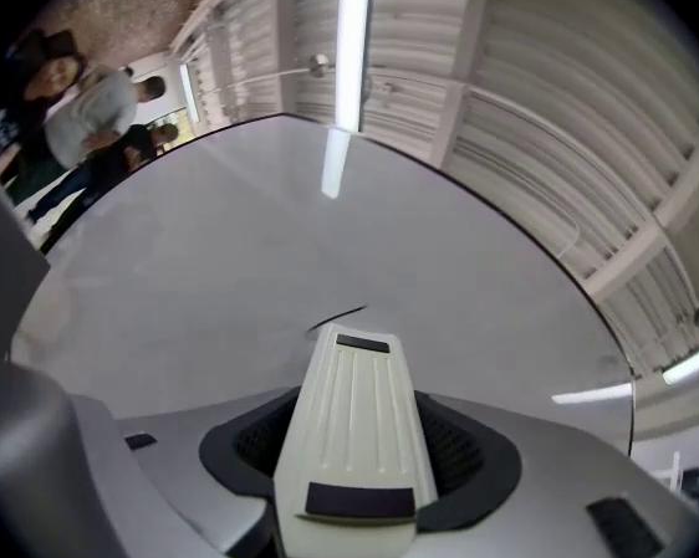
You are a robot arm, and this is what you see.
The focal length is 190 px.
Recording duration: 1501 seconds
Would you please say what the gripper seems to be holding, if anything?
It seems to be holding a cream, ridged plastic object with dark strips, which looks like an eraser.
What's the straight distance from the eraser located at (353, 407) over to the spot at (378, 293)?
9.1 centimeters
Along the viewing direction, how far away is the eraser located at (353, 407)?
7.2 centimeters
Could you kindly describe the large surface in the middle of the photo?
A smooth, shiny grey surface
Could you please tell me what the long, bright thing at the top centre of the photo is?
A ceiling light
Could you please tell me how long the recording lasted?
1501 seconds
From where this photo was taken, how far away is the spot at (384, 409)?
7.3 centimeters
How far away does the spot at (387, 312) sit from the point where this was shot?
14.1 centimeters
